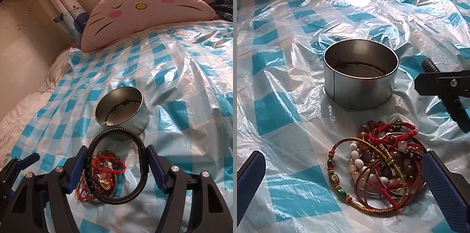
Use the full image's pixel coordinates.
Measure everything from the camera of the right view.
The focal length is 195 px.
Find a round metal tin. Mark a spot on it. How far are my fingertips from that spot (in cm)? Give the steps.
Where the fingertips would meet: pixel (341, 149), depth ≈ 13.1 cm
Round metal tin: pixel (359, 95), depth ≈ 23.1 cm
Forward = object depth - fingertip depth = 23.1 - 13.1 = 10.0 cm
Right of the fingertips ≈ 2.1 cm
Down from the fingertips ≈ -3.9 cm
Total distance = sqrt(forward^2 + right^2 + down^2) = sqrt(10.0^2 + 2.1^2 + (-3.9)^2) = 10.9 cm
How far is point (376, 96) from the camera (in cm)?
23.6
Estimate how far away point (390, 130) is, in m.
0.210
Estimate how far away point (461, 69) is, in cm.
26.0
